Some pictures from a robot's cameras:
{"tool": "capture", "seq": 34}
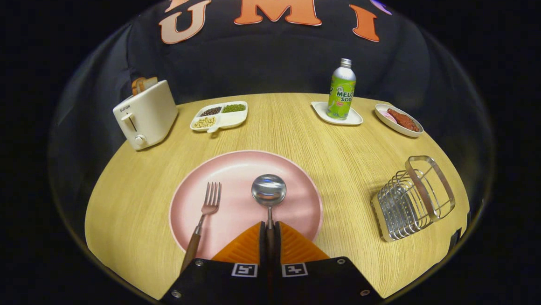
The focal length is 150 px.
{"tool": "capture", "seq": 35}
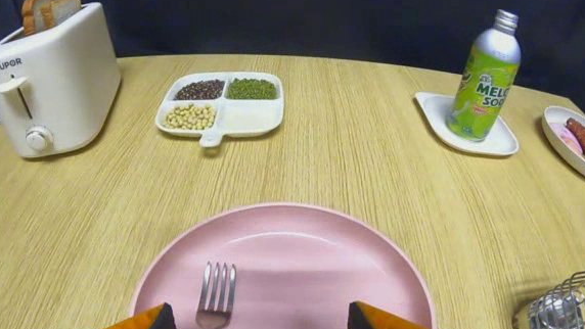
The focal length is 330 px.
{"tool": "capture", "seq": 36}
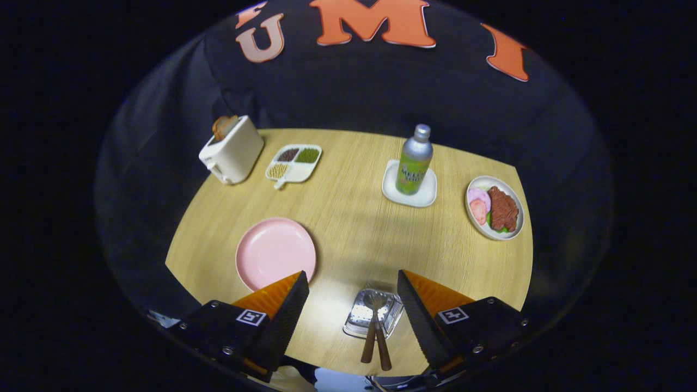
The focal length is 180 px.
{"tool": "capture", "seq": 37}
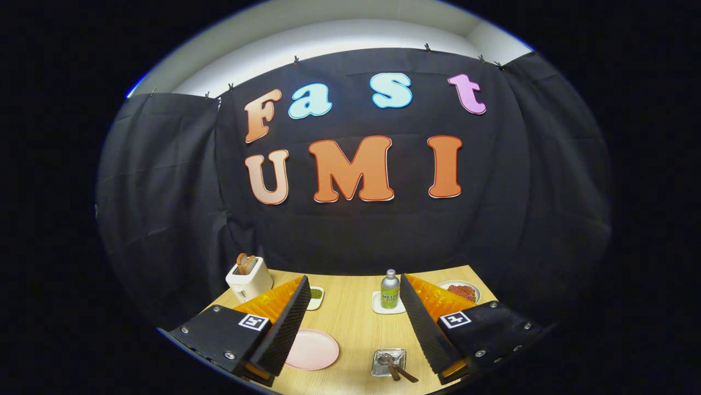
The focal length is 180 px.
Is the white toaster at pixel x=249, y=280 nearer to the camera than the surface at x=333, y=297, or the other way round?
white toaster at pixel x=249, y=280

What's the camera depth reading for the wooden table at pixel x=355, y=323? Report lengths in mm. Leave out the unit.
466

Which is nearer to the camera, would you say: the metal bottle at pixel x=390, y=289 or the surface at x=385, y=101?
metal bottle at pixel x=390, y=289

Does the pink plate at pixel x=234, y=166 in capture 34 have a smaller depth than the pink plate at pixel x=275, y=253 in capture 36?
yes

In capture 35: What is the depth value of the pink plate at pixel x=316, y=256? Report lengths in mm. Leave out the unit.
248

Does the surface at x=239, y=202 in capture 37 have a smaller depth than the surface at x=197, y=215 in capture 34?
no

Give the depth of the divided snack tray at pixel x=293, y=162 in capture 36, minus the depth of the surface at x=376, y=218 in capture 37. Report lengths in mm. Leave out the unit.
-287

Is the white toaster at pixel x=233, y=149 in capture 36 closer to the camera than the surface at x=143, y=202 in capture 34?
no

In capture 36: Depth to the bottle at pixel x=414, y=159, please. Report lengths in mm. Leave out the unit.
301

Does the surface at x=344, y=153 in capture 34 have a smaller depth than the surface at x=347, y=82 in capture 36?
yes

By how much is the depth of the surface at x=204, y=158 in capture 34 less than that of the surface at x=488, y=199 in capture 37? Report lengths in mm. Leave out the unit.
387

